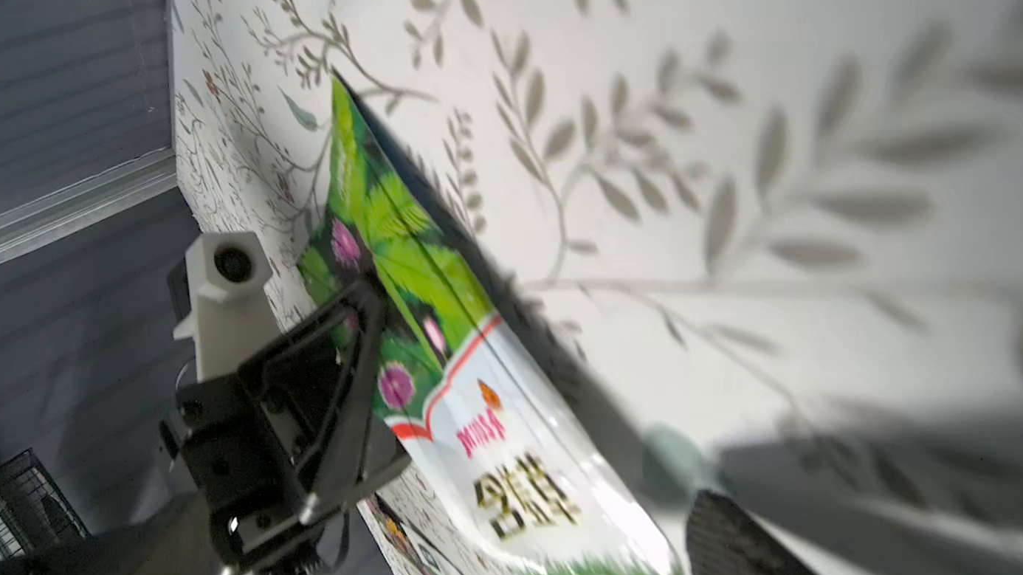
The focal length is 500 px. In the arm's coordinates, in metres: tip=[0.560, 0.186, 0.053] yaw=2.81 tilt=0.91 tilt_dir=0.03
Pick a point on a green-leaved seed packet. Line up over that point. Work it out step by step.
Green-leaved seed packet: pixel (460, 358)
Spot straight below the gripper: (591, 397)
Offset right in the image ≈ -0.037 m
Offset up in the image ≈ -0.020 m, after correcting for the viewing angle (in raw pixels, the point is above the landing spot)
Image right, in the arm's axes = (cos(yaw), sin(yaw)) = (cos(2.81), sin(2.81)) = (-0.946, 0.326)
Image up, in the arm's axes = (-sin(yaw), cos(yaw)) = (-0.326, -0.946)
Move = offset right · image right + offset up · image up = -0.037 · (-0.946, 0.326) + (-0.020) · (-0.326, -0.946) = (0.042, 0.007) m
Goal = tip + move = (0.560, 0.186) + (0.042, 0.007) = (0.602, 0.193) m
Length of the move = √(0.042² + 0.007²) = 0.043 m
Lined up to begin with (within 0.02 m)? 0.043 ≥ 0.02, so no
